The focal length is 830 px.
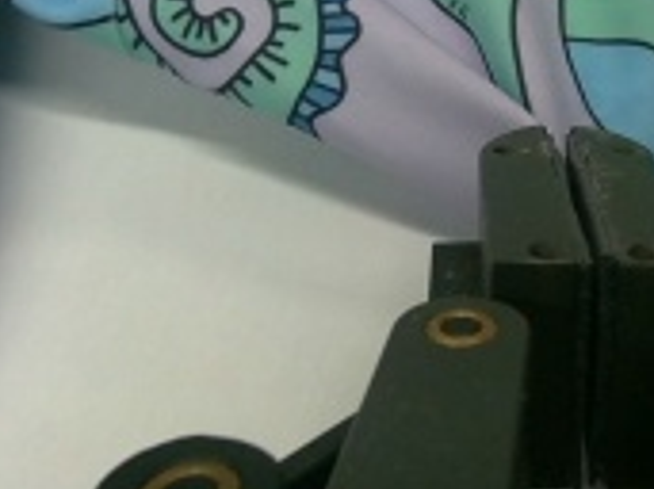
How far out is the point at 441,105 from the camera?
4.97 inches

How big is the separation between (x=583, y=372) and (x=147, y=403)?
0.083m

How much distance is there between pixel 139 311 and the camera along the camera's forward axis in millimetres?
152

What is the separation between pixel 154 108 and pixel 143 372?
5.1 centimetres

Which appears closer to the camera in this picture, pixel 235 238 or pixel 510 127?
pixel 510 127

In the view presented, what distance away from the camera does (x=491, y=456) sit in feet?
0.195

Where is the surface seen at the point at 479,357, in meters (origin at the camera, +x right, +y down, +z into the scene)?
(0.013, 0.010, 0.071)

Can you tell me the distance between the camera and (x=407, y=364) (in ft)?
0.233

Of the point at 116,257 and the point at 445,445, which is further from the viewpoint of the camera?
the point at 116,257

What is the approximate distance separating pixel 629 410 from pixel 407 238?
0.213ft

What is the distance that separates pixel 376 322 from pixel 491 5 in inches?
2.31

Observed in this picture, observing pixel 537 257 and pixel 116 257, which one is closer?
pixel 537 257

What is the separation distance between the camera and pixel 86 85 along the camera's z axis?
17.0 cm

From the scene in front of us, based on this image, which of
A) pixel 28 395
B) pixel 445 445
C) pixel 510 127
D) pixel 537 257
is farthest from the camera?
pixel 28 395

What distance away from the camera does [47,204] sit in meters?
0.164

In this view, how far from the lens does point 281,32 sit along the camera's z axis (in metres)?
0.133

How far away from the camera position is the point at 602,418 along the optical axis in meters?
0.082

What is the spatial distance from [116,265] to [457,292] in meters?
0.081

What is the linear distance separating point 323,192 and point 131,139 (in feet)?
0.127

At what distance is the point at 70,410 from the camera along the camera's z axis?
0.148 meters

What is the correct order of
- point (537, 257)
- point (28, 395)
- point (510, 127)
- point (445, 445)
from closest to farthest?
point (445, 445)
point (537, 257)
point (510, 127)
point (28, 395)

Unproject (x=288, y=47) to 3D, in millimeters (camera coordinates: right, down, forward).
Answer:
(-5, -31, 132)

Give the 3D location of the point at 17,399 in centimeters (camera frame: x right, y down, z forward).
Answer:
(-5.0, 2.5, 15.1)
